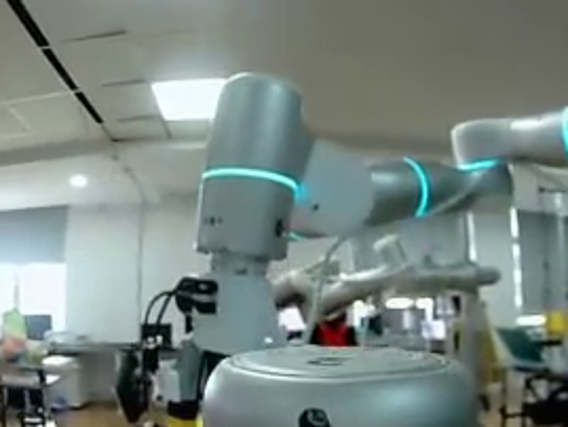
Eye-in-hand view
Is the gap between the camera and the surface at x=562, y=70 smaller than 2 metres? (Y/N) -> N
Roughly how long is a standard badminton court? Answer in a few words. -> About 13.4 metres
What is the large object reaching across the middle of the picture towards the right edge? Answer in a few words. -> A robot arm
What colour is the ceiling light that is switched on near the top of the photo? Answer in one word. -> White
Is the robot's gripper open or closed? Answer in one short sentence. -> The gripper's fingers can't be seen clearly enough to tell whether it is open or closed.
The surface at x=286, y=45 is further than the spot at x=338, y=421 by how much? [meters] Digits only. -> 2.64
